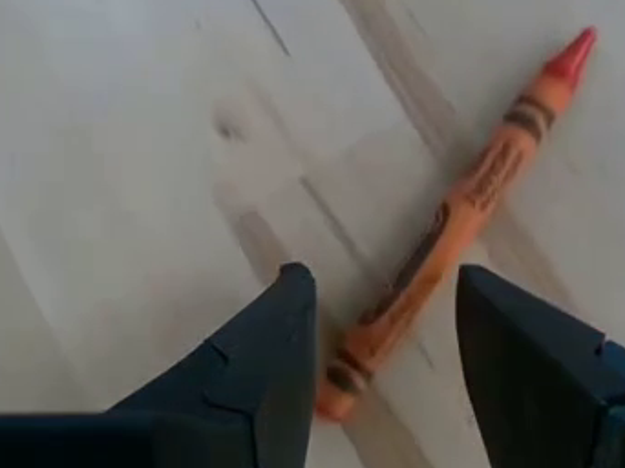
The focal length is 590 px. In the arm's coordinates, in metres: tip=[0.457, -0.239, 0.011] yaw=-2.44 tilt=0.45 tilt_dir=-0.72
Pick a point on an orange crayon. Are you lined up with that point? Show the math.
Orange crayon: at (466, 207)
Going straight down, the gripper lands at: (395, 286)
Gap right in the image: about 0.014 m
Gap up in the image: about 0.016 m
Image right, in the arm's axes = (cos(yaw), sin(yaw)) = (cos(-2.44), sin(-2.44)) = (-0.764, -0.645)
Image up, in the arm's axes = (-sin(yaw), cos(yaw)) = (0.645, -0.764)
Move = gap right * image right + gap up * image up = 0.014 * (-0.764, -0.645) + 0.016 * (0.645, -0.764) = (0.000, -0.021) m
Goal = tip + move = (0.457, -0.239) + (0.000, -0.021) = (0.457, -0.260) m
Distance to move = sqrt(0.000^2 + (-0.021)^2) = 0.021 m
Lined up (within 0.02 m)? 0.021 >= 0.02, so no
